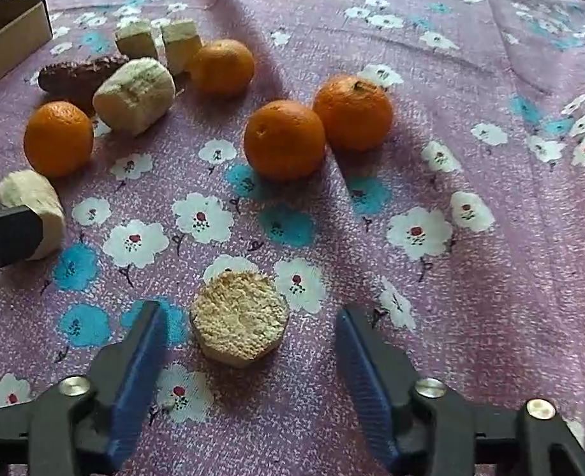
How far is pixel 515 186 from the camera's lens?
16.4cm

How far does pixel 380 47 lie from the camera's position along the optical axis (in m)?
0.226

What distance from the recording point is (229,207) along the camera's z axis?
0.512 feet

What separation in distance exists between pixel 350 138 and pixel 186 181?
0.240 ft

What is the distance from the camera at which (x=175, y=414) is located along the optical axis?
0.111 meters

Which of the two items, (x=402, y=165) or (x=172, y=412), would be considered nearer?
(x=172, y=412)

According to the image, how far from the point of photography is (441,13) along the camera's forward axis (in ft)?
0.885

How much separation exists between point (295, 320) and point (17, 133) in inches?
7.62

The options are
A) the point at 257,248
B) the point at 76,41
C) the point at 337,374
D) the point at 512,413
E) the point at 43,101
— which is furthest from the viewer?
the point at 76,41

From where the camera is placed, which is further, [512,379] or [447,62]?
[447,62]

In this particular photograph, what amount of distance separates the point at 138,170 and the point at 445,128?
5.99 inches

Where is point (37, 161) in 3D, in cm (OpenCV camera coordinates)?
(-11.4, -3.3, 14.6)

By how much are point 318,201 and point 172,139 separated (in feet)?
0.258

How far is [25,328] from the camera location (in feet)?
0.398

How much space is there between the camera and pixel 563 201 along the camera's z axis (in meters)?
0.151

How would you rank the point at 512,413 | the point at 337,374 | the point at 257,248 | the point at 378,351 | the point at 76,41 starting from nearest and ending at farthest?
1. the point at 512,413
2. the point at 378,351
3. the point at 337,374
4. the point at 257,248
5. the point at 76,41

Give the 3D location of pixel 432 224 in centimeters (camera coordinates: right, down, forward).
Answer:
(5.5, -0.5, 14.8)

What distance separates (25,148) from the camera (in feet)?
0.481

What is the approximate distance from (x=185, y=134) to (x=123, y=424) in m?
0.142

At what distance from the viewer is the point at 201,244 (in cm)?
14.6

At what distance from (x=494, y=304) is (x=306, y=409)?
70mm

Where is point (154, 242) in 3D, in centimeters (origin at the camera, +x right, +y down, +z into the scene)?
(-5.3, 0.2, 14.6)

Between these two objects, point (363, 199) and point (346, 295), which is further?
point (363, 199)
